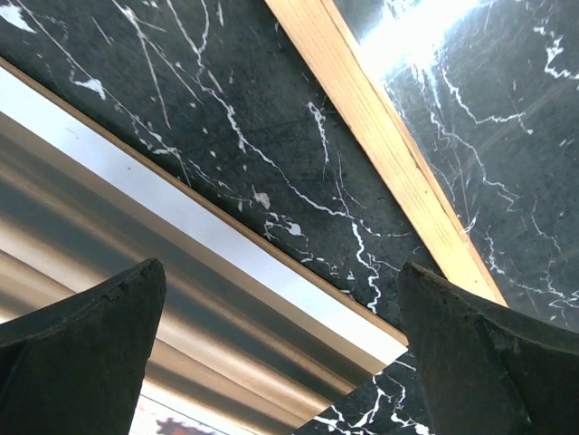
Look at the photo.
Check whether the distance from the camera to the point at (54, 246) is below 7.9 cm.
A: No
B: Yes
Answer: A
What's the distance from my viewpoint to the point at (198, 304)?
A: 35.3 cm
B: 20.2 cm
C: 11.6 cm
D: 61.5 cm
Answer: B
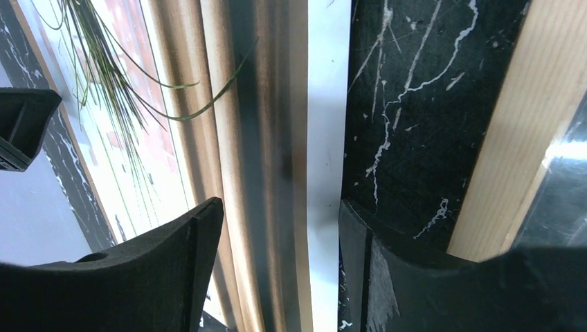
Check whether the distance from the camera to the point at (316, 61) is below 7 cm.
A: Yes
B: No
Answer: B
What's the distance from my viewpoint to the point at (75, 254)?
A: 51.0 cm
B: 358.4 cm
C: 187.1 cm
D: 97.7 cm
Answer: A
